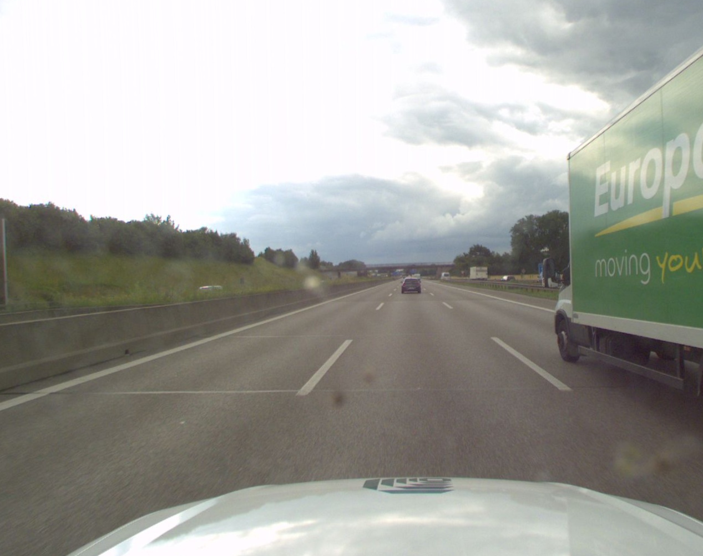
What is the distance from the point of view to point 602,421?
17.2 feet

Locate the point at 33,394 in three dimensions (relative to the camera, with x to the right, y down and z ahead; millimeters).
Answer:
(-4279, 1564, 7790)

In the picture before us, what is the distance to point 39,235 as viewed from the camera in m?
64.2

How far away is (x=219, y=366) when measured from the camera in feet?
31.3

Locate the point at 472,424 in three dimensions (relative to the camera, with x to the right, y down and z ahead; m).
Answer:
(1.26, 1.47, 5.39)

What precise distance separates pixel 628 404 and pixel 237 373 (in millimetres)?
5765

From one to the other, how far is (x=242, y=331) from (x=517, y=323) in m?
8.28

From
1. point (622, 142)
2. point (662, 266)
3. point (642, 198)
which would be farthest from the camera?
point (622, 142)

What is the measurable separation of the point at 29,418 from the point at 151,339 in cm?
615

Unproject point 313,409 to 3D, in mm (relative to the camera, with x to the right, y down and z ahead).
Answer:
(-411, 1520, 6393)

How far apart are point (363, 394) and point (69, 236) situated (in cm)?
7135

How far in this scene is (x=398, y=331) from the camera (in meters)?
14.6

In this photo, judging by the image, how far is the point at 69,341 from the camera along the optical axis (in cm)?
976

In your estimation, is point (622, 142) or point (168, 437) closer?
point (168, 437)

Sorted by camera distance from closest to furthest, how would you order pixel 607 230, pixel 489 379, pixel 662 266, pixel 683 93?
1. pixel 683 93
2. pixel 662 266
3. pixel 607 230
4. pixel 489 379

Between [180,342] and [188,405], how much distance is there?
23.6ft

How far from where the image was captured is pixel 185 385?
26.2 ft

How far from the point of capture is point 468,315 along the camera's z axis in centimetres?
1963

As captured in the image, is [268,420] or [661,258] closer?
[661,258]

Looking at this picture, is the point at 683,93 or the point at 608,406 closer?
the point at 683,93

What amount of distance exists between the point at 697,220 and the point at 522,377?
3941mm

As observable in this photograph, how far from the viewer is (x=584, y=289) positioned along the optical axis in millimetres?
7963

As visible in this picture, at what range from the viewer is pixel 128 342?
11.5 m
